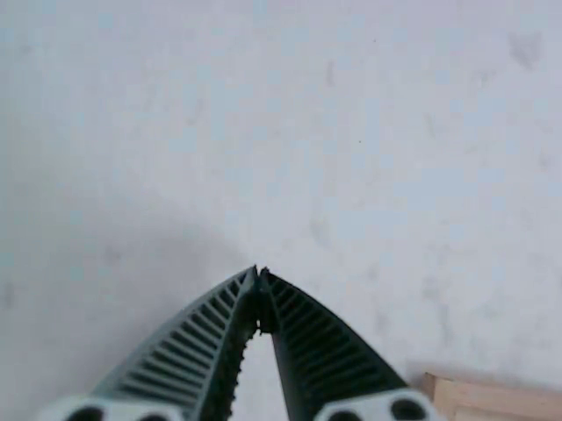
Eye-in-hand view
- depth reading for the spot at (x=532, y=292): 16.8 cm
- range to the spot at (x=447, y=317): 15.9 cm
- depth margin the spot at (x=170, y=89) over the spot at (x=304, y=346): 6.3 cm
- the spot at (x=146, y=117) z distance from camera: 15.3 cm
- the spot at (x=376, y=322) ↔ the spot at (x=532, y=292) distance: 7.1 cm
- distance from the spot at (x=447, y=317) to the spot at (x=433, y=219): 4.0 cm
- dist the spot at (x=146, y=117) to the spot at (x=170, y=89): 1.5 cm
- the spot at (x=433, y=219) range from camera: 16.6 cm
